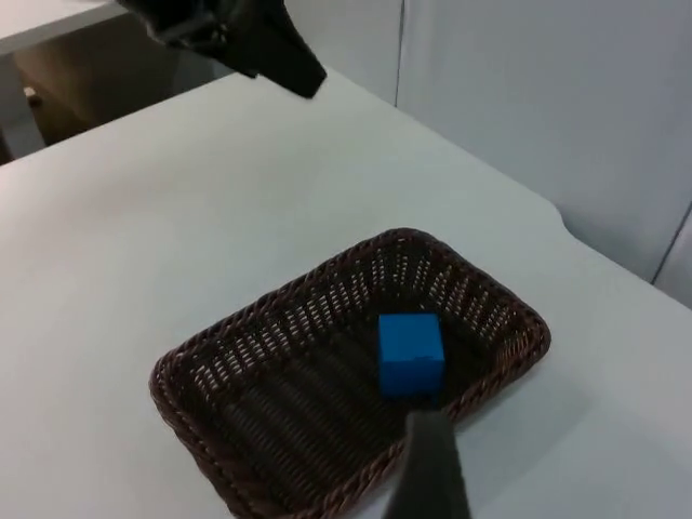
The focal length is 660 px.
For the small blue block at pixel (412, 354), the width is 5.2 cm.
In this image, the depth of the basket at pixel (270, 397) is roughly 57.2 cm.
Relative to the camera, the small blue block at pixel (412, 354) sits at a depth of 53.4 cm.
